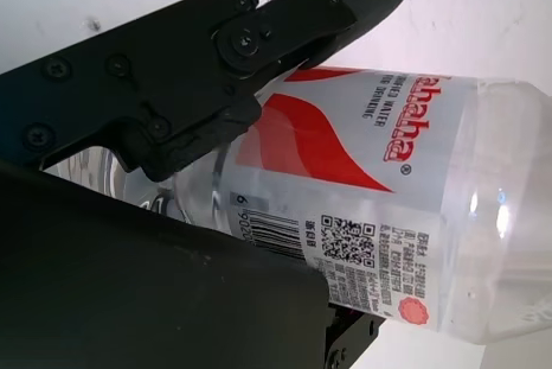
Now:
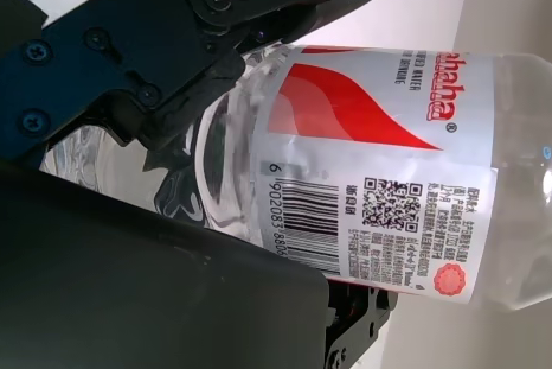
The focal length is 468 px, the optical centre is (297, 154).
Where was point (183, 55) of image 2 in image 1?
moved
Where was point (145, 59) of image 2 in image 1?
moved
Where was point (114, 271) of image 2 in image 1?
on the gripper
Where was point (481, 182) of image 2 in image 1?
moved
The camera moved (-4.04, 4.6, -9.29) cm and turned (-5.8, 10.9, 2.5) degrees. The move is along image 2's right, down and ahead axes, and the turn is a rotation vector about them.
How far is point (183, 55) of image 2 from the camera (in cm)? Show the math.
Same point in image 1: it moved, so can't triangulate
Depth ~ 8.1 cm
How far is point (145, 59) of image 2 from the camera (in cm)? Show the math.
Same point in image 1: it moved, so can't triangulate
Depth ~ 7.8 cm
